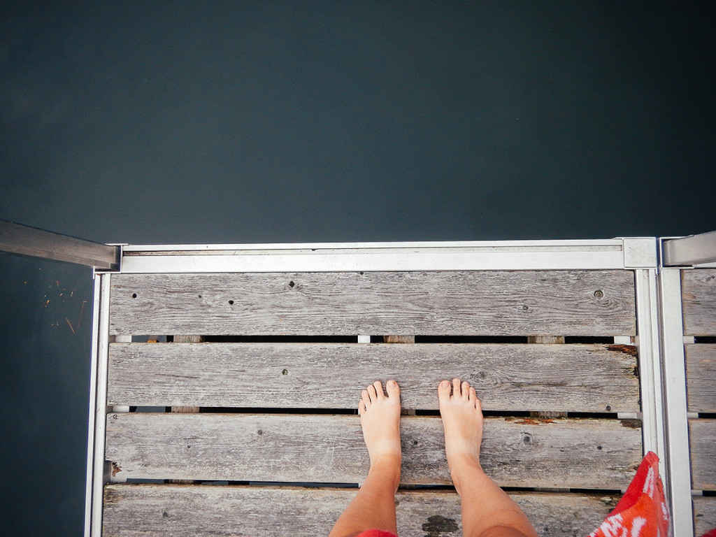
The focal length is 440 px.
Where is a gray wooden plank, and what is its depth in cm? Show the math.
Location: (349, 452)
Opposite edges: (106, 449), (639, 452)
Span in pixels = √((639 - 106)² + (452 - 449)²) = 533 px
True span ≈ 116.0 cm
Depth = focal length × true span / span in pixels = 440 × 116.0 / 533 = 95.8 cm
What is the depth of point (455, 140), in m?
1.18
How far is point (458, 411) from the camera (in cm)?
89.3
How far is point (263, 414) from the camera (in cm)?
96.9
